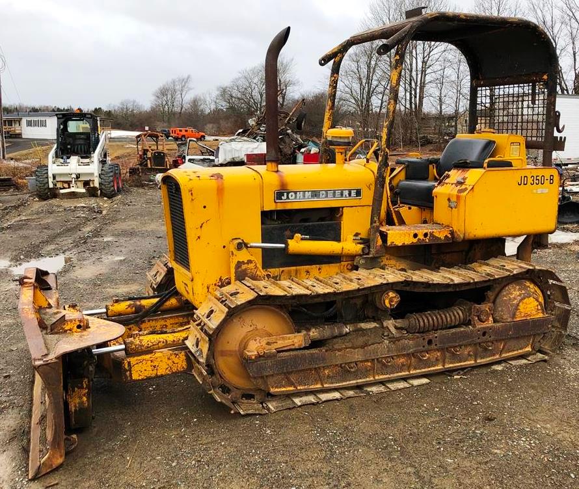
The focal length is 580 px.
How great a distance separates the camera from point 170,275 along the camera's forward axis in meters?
5.79

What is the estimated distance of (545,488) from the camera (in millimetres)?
3533

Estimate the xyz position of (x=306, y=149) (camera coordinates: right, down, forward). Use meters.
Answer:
(0.57, -3.16, 19.22)

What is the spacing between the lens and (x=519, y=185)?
5.20 meters

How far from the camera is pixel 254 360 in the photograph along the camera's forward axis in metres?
4.32

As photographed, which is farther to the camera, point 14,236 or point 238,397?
point 14,236

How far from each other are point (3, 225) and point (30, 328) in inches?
448

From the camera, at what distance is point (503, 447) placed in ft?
13.0

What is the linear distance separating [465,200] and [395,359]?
1.49 meters

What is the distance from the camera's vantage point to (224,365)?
4.43 metres

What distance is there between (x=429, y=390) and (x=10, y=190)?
21610 millimetres

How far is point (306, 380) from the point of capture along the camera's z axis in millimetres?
4570

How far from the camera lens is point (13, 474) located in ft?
12.4

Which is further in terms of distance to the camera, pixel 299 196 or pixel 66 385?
pixel 299 196

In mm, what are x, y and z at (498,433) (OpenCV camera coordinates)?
(1505, 1359, 4168)

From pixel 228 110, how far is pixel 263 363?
5741cm

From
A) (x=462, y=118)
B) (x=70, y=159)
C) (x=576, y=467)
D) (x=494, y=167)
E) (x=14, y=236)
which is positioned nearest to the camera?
(x=576, y=467)

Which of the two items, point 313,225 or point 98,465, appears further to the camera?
point 313,225

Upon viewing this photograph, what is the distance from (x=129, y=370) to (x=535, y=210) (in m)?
3.81

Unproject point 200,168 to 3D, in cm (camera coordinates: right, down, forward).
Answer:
(-75, -64, 490)

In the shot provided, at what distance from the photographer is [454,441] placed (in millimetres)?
4055

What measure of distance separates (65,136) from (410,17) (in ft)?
56.9

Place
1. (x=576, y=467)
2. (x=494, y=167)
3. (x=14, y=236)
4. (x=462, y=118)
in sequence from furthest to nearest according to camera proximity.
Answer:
(x=462, y=118)
(x=14, y=236)
(x=494, y=167)
(x=576, y=467)
